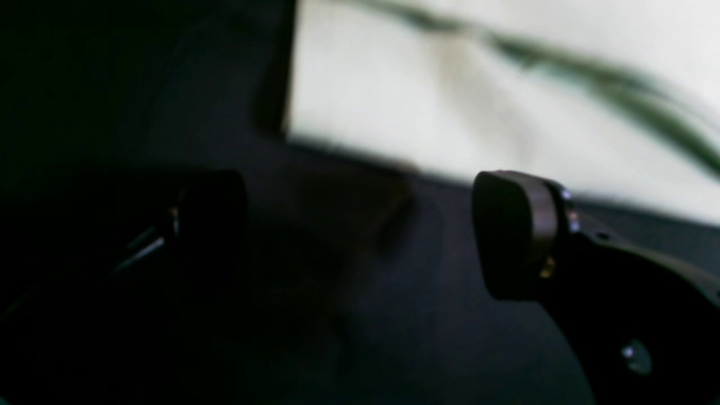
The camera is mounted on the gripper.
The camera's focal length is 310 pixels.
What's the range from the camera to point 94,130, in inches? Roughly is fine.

5 in

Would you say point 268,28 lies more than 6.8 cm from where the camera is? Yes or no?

yes

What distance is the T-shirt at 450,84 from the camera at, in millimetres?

143 mm

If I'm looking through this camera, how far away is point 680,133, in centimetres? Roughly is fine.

16 cm

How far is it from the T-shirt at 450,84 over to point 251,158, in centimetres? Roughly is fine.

10 cm

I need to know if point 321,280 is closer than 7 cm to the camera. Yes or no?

no

